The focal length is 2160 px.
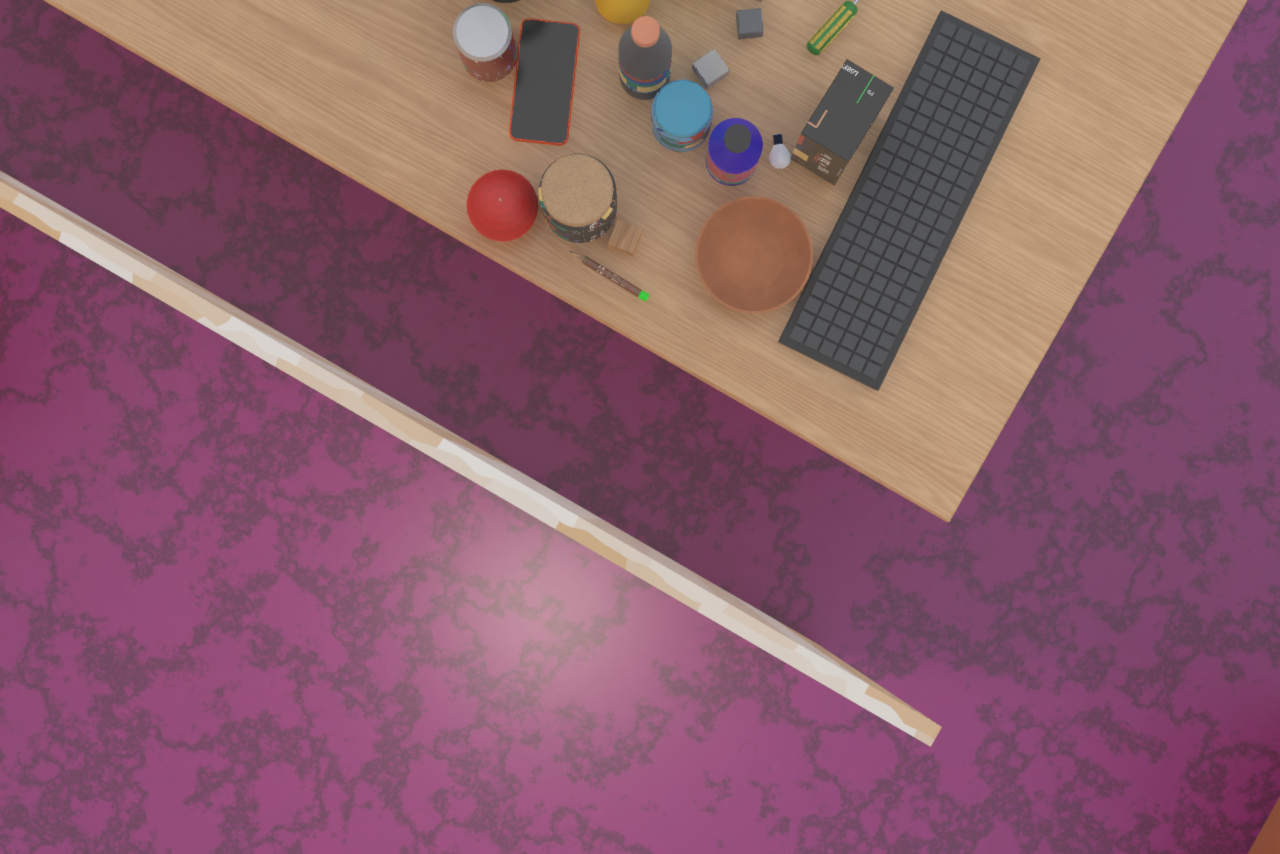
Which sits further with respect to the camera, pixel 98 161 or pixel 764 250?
pixel 98 161

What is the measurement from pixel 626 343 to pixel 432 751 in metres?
0.673

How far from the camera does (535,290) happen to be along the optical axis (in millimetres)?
3238

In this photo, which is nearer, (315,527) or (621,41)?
(621,41)

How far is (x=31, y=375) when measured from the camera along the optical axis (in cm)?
323.0

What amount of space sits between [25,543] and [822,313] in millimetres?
1370

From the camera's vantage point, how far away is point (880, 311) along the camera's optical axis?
8.232 ft

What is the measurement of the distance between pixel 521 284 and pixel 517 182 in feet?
2.558

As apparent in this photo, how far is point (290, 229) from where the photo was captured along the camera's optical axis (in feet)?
10.633

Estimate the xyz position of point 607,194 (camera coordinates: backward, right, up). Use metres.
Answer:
(-2.396, -0.036, 0.258)

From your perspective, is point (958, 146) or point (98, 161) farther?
point (98, 161)

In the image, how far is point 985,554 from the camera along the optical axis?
3222 millimetres

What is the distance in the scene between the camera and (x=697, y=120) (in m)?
2.436

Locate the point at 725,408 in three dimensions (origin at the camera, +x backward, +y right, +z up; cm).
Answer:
(-323.0, 12.8, 2.8)

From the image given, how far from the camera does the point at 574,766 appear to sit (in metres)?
3.207

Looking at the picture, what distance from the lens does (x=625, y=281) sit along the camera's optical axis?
2.516m

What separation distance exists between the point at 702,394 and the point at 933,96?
0.828 meters
